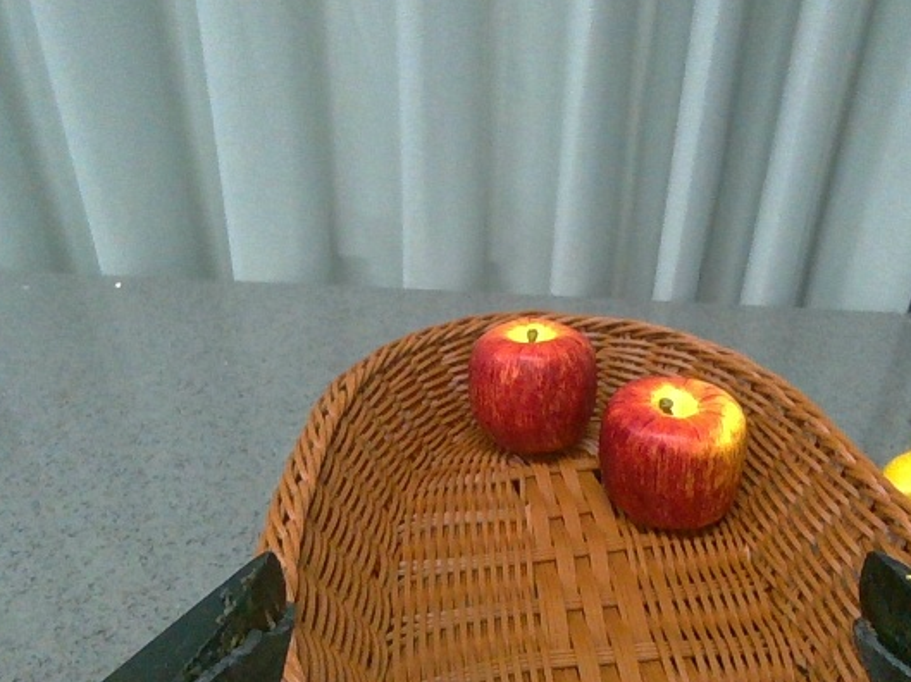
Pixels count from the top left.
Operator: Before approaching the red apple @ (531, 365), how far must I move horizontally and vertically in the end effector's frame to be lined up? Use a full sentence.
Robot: The alignment correction needed for the red apple @ (531, 365) in the gripper's frame is 0.007 m right and 0.078 m down.
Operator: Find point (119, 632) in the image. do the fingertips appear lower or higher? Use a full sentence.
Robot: The fingertips are higher in the image.
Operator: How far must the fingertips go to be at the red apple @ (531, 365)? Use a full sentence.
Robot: Right now, the red apple @ (531, 365) is 0.242 m from the gripper tips.
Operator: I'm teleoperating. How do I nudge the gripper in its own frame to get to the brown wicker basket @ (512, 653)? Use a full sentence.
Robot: Using the gripper's own axes, the move from the fingertips to the brown wicker basket @ (512, 653) is 0.004 m left, 0.141 m down and 0.106 m forward.
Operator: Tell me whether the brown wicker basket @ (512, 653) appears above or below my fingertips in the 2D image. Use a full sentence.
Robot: In the 2D image, the brown wicker basket @ (512, 653) is below the fingertips.
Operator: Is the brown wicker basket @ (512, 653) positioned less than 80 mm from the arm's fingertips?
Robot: no
